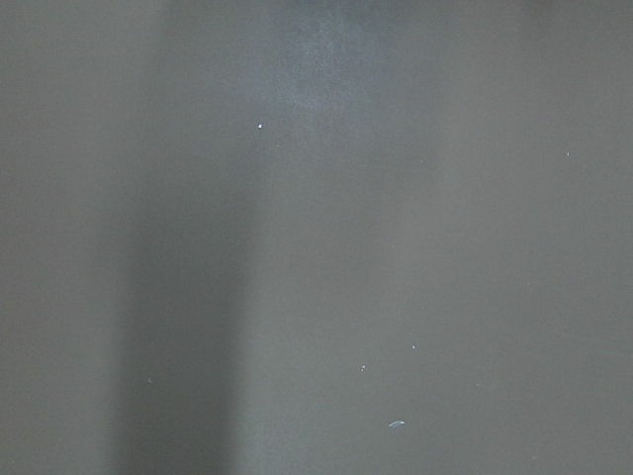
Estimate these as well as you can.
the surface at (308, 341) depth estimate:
378 millimetres
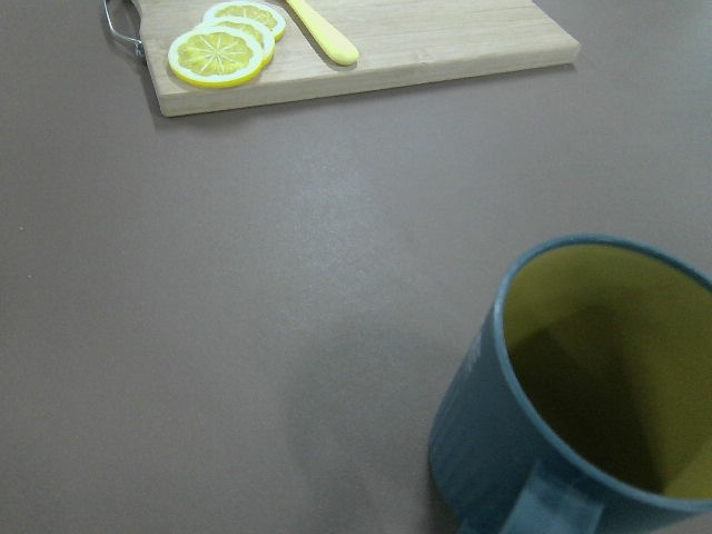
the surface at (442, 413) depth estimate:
200 millimetres
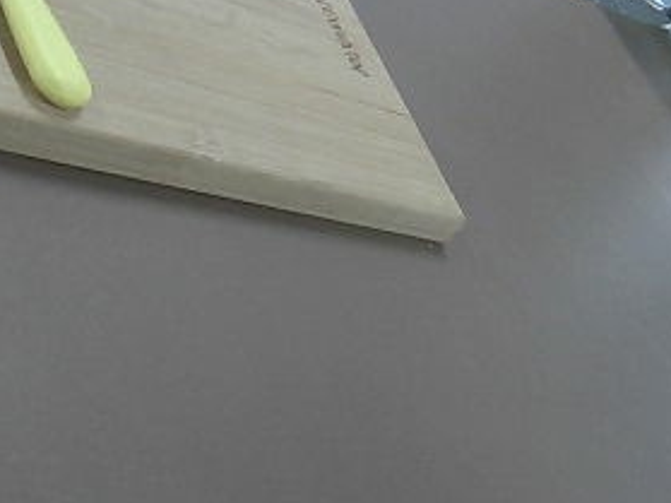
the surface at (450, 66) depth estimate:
655 millimetres
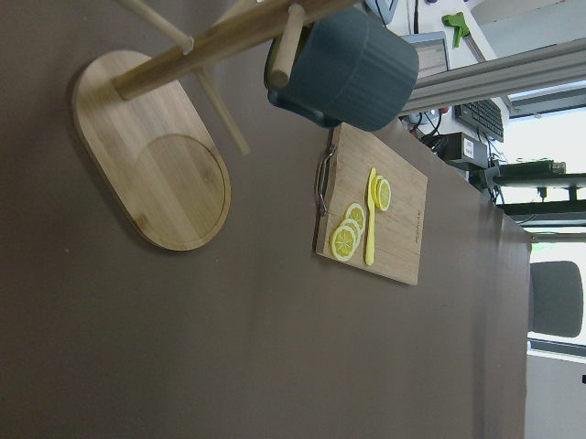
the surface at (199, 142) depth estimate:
493 millimetres
